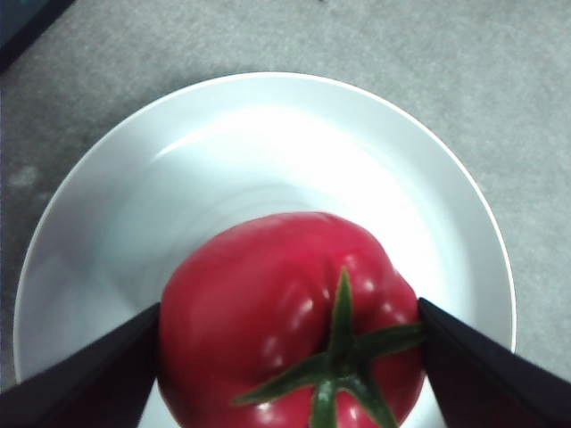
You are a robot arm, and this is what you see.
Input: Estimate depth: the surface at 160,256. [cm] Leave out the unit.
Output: 16.1
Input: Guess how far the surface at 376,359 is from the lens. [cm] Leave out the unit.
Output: 10.6
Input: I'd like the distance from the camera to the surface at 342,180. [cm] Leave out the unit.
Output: 17.7
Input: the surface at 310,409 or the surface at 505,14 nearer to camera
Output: surface at 310,409
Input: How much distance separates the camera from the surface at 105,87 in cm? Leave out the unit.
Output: 16.9
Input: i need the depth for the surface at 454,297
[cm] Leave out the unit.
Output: 17.9
